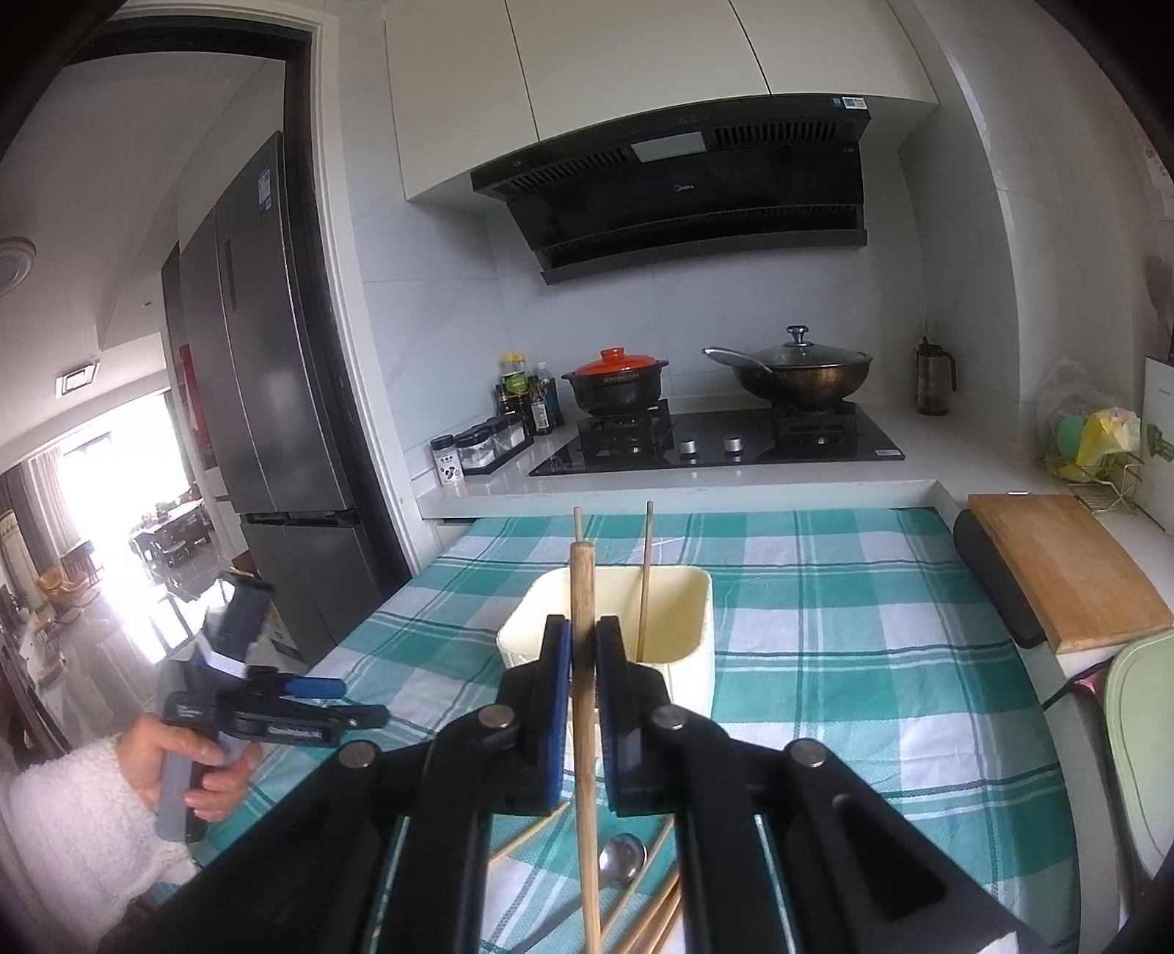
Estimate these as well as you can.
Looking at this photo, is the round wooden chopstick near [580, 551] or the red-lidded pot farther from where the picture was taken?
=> The red-lidded pot is the farther one.
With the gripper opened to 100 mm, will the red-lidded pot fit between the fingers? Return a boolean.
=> false
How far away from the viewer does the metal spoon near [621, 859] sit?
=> Around 244 mm.
